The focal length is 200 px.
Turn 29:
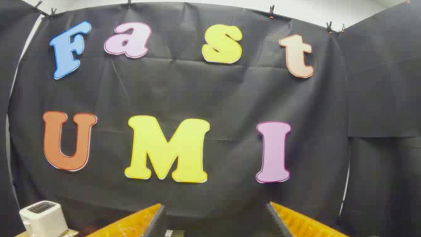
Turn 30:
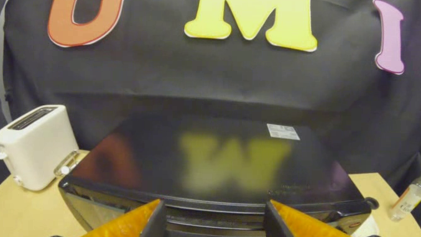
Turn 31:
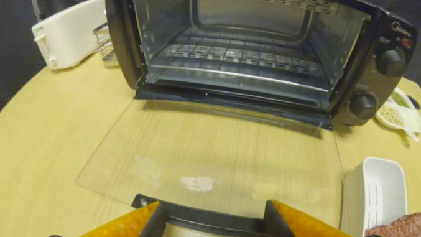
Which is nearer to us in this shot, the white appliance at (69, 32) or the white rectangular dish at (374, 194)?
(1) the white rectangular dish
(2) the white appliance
1
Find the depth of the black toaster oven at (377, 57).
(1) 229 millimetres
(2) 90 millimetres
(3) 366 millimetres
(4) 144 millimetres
4
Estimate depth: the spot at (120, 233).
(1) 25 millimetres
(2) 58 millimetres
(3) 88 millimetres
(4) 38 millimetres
3
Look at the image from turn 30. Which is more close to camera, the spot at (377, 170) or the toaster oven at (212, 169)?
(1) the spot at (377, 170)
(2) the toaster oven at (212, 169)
2
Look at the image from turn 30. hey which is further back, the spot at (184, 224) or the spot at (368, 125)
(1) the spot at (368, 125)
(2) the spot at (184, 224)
1
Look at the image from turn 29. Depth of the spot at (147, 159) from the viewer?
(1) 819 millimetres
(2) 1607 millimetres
1
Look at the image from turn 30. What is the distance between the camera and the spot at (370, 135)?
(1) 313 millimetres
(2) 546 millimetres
2
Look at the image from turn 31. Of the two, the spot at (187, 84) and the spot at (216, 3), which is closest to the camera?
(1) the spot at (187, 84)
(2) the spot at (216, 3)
1
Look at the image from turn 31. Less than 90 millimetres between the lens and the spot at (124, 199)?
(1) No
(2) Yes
1
